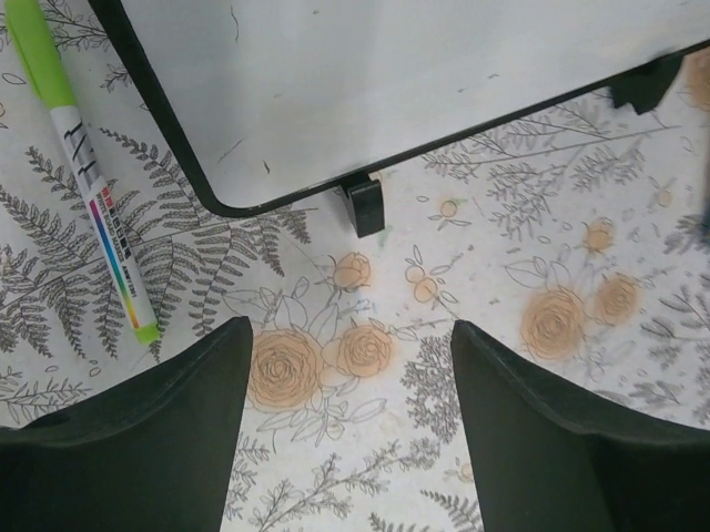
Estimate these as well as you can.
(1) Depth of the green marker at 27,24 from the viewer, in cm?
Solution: It's roughly 18.0 cm from the lens.
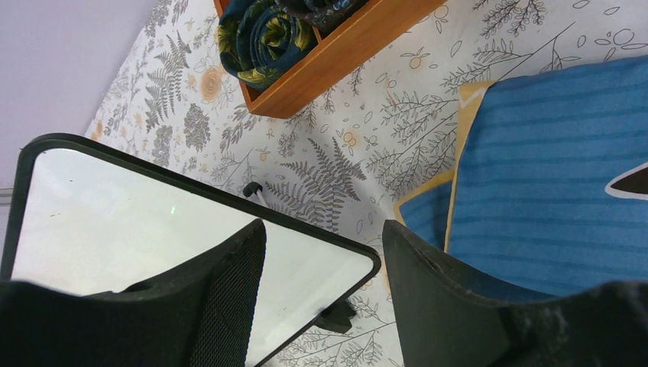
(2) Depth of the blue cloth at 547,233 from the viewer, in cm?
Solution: It's roughly 18.3 cm from the lens.
